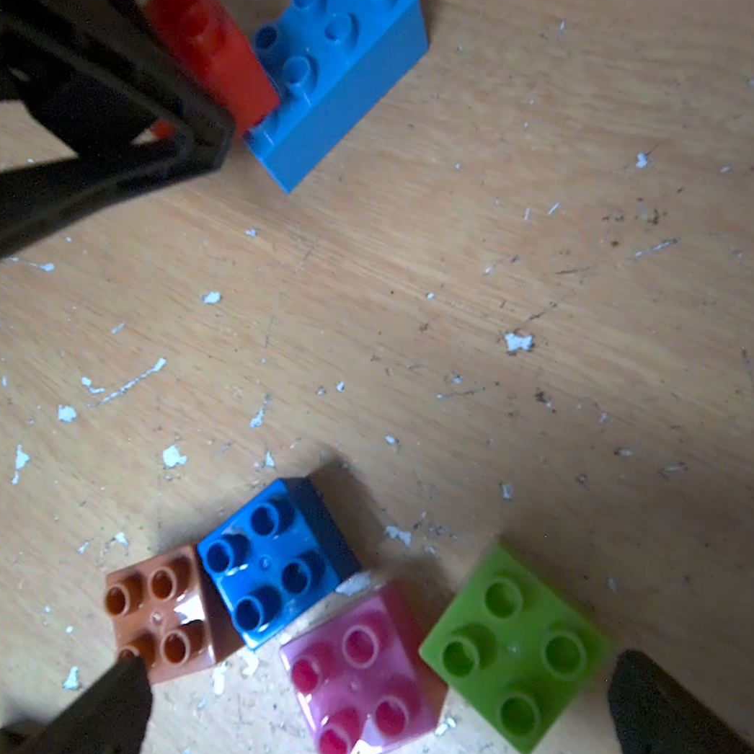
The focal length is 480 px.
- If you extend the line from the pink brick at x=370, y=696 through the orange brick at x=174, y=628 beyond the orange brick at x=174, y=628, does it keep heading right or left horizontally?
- left
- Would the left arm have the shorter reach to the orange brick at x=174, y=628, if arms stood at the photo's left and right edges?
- yes
